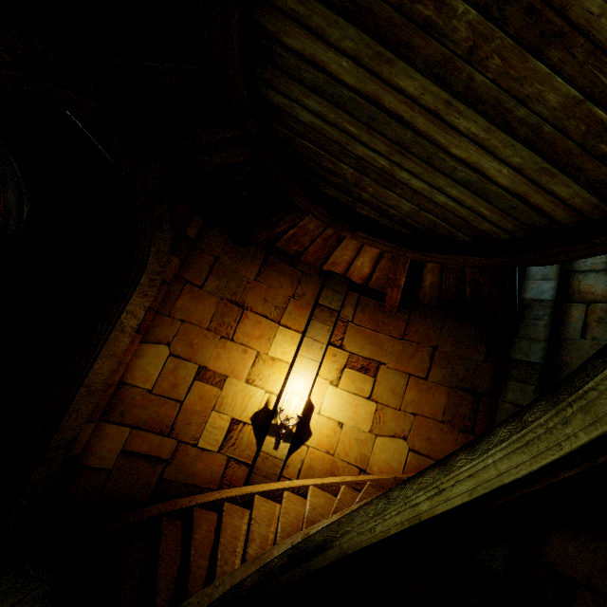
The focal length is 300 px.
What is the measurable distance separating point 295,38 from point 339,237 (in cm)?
305

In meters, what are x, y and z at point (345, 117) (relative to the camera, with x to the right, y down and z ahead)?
(0.36, -1.57, 2.55)

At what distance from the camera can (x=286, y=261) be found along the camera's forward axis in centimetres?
634

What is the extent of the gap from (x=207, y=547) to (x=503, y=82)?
562 centimetres

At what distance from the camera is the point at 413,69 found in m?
2.03

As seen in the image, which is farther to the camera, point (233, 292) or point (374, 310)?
point (374, 310)

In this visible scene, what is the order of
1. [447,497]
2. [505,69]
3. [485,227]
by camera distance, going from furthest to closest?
1. [485,227]
2. [447,497]
3. [505,69]

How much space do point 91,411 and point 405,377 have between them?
5.20 meters

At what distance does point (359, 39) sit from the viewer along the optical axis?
6.50 ft

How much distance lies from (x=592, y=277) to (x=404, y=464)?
4.35m

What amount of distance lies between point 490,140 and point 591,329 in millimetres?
4100

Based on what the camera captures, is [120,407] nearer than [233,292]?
Yes

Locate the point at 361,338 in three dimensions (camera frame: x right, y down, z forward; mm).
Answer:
(1189, 706, 6188)

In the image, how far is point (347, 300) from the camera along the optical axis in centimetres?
640

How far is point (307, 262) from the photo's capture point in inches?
254

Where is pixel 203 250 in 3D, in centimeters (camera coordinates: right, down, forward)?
(-182, -96, 552)

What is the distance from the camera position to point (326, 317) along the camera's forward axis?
6.14 m

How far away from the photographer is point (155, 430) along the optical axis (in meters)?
5.05

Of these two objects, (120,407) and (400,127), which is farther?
(120,407)

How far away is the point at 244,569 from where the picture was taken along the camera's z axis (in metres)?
3.04

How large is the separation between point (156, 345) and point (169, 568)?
9.82ft

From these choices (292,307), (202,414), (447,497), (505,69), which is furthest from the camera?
(292,307)

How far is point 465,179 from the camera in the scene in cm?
269
